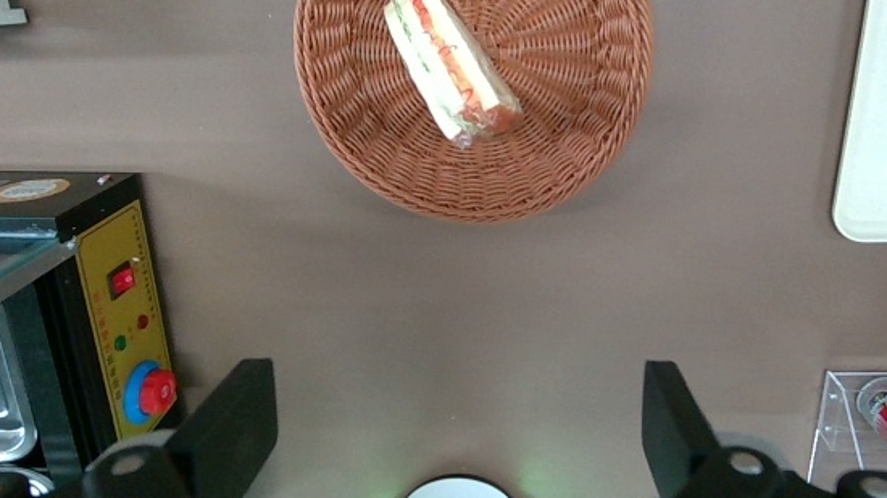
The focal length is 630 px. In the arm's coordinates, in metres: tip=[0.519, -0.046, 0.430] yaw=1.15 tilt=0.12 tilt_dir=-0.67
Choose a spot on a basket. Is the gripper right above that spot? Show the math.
Basket: at (362, 137)
Spot straight below the gripper: (504, 120)
Error right in the picture ≈ -0.130 m
Error up in the picture ≈ -0.031 m
Picture right, in the arm's axes = (cos(yaw), sin(yaw)) = (cos(1.15), sin(1.15)) = (0.408, 0.913)
Picture up, in the arm's axes = (-sin(yaw), cos(yaw)) = (-0.913, 0.408)
Move = error right * picture right + error up * picture up = -0.130 * (0.408, 0.913) + (-0.031) * (-0.913, 0.408) = (-0.025, -0.131) m
Goal = tip + move = (0.519, -0.046) + (-0.025, -0.131) = (0.494, -0.177) m
Distance to move = sqrt((-0.025)^2 + (-0.131)^2) = 0.133 m
Lined up (within 0.02 m)? 0.133 >= 0.02, so no
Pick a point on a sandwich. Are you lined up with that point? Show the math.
Sandwich: at (449, 58)
Spot straight below the gripper: (504, 120)
Error right in the picture ≈ -0.042 m
Error up in the picture ≈ 0.045 m
Picture right, in the arm's axes = (cos(yaw), sin(yaw)) = (cos(1.15), sin(1.15)) = (0.408, 0.913)
Picture up, in the arm's axes = (-sin(yaw), cos(yaw)) = (-0.913, 0.408)
Move = error right * picture right + error up * picture up = -0.042 * (0.408, 0.913) + 0.045 * (-0.913, 0.408) = (-0.058, -0.020) m
Goal = tip + move = (0.519, -0.046) + (-0.058, -0.020) = (0.461, -0.066) m
Distance to move = sqrt((-0.058)^2 + (-0.020)^2) = 0.061 m
Lined up (within 0.02 m)? 0.061 >= 0.02, so no
